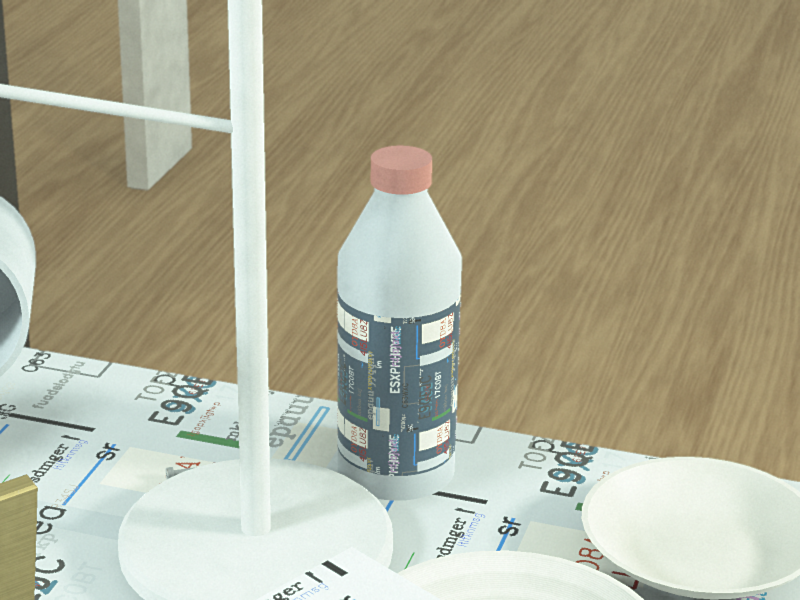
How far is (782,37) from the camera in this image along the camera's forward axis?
3.431m

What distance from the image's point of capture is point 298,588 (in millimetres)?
620

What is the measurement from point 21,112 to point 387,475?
2.168 m

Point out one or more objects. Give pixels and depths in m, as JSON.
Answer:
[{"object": "bottle", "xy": [398, 335], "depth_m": 0.982}]

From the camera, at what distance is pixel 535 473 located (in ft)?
3.452

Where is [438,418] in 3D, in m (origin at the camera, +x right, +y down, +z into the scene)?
(0.020, 0.061, 1.013)

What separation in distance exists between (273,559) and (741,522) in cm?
24.0

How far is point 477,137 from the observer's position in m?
3.015

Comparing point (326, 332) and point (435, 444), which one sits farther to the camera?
point (326, 332)

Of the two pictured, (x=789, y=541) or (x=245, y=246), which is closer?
(x=245, y=246)

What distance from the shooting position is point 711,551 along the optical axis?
983 millimetres

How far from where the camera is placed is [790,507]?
99.8cm

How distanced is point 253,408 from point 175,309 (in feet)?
5.186

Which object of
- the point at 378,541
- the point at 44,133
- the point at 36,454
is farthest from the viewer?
the point at 44,133

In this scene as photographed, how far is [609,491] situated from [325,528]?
14.6 cm

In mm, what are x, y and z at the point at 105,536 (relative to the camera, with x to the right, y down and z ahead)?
(-148, 119, 994)

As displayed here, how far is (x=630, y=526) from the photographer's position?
1000 mm

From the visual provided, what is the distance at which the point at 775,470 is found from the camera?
7.182 feet
